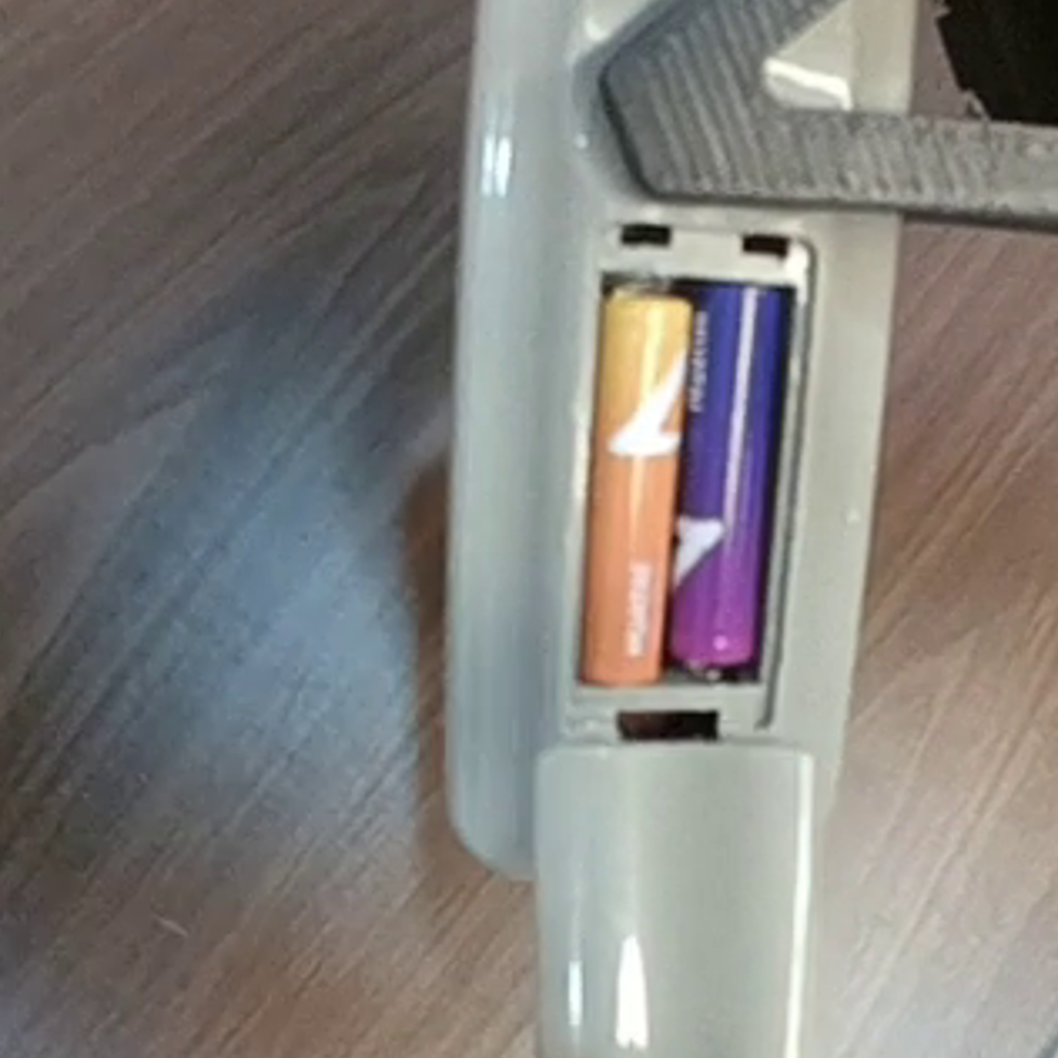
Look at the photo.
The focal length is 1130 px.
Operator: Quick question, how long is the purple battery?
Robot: Roughly 42 mm
